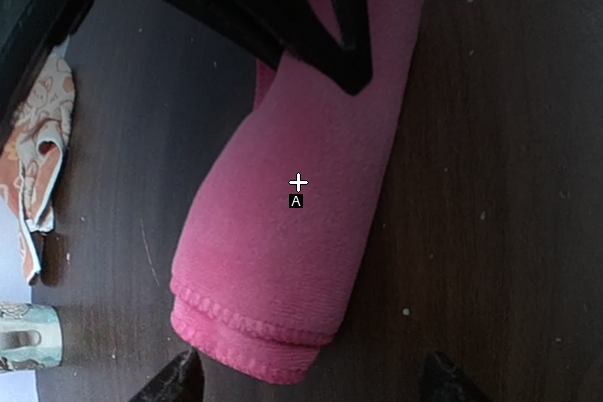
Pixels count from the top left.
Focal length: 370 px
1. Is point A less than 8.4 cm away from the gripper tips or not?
yep
